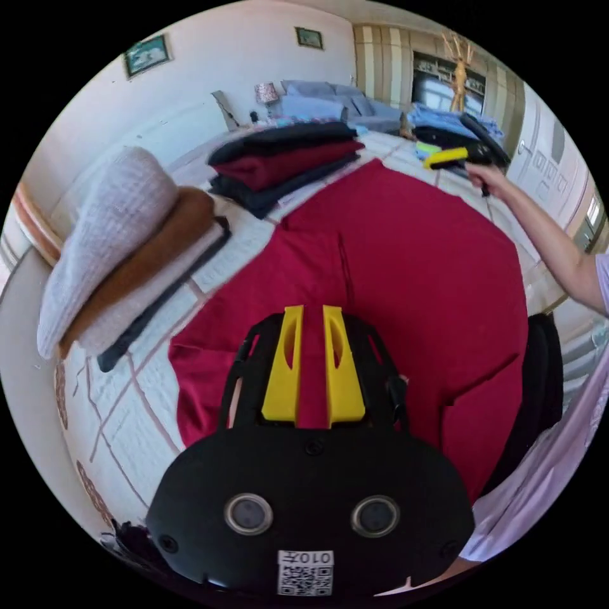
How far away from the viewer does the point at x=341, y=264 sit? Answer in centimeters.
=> 23.2
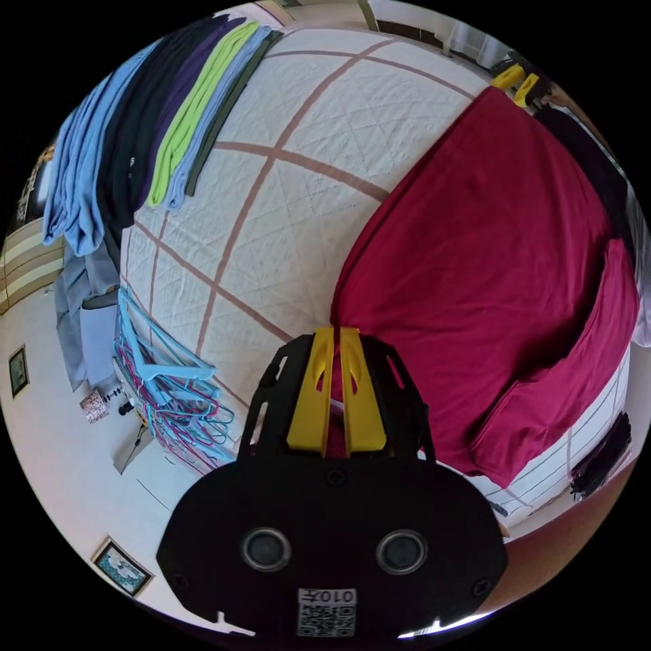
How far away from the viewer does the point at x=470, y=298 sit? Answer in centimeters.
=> 13.8
